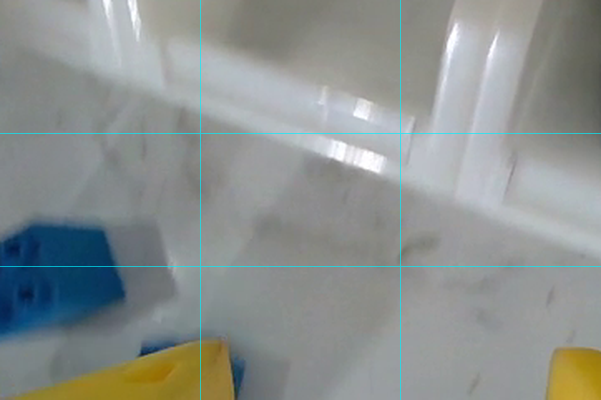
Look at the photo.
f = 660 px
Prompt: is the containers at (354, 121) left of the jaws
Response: yes

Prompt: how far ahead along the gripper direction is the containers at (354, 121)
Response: 4.6 in

